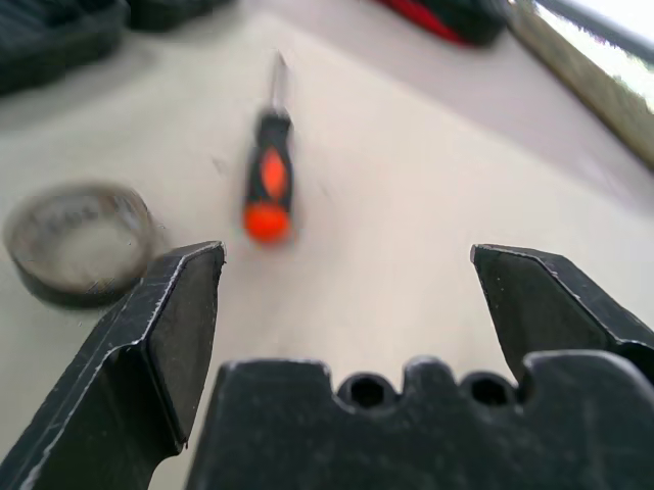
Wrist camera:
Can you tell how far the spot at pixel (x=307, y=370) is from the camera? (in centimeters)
about 5.6 cm
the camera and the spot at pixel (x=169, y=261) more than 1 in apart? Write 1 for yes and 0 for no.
1
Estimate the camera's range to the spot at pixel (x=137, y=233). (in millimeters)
about 169 mm
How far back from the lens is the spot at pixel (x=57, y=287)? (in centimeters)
about 14.3 cm
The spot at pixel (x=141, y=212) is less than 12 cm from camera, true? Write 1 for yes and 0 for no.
0
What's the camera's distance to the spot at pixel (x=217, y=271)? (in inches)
about 3.9 in
